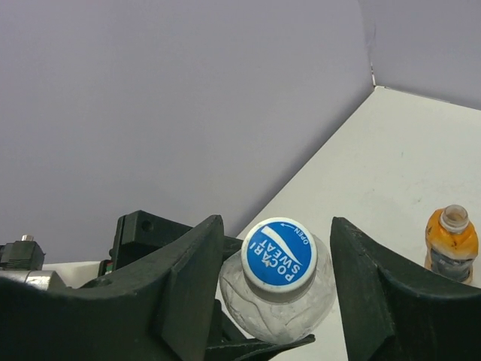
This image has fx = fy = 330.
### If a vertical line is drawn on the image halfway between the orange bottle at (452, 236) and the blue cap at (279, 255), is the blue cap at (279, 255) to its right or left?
Left

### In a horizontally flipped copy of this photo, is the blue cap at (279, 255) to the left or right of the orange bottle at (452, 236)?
Right

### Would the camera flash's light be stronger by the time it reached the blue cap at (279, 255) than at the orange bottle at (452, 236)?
Yes

